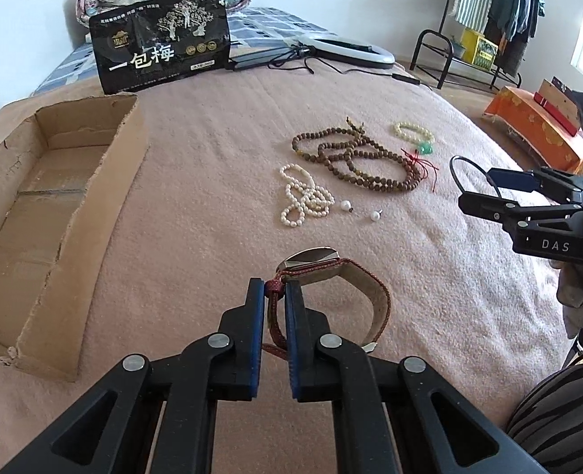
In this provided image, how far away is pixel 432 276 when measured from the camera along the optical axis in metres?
0.21

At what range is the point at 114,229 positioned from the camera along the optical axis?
196 millimetres

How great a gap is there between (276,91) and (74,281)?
36.8 centimetres

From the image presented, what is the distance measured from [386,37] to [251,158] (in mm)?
2114

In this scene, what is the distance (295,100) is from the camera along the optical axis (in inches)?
14.19

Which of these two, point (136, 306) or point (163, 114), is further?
point (163, 114)

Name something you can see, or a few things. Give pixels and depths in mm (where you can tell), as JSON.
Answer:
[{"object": "pink blanket", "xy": [205, 169], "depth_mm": 250}, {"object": "open cardboard box", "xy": [27, 222]}, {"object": "wristwatch", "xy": [329, 276], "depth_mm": 134}]

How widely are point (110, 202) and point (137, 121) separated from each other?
0.286ft

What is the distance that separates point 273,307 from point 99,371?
0.13m

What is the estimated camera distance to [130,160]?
0.687 feet

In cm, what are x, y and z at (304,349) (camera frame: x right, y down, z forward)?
(0.5, 3.6, 8.3)

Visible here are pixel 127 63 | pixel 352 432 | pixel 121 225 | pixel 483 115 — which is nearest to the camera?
pixel 352 432

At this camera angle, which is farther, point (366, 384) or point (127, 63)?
point (127, 63)

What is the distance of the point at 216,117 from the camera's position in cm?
31.0

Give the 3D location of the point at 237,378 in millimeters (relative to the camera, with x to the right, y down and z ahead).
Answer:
(-15, 41, 70)

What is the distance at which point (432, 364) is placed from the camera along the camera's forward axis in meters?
0.17

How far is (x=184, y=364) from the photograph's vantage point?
0.224ft

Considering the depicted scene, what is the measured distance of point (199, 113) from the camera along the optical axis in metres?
0.31
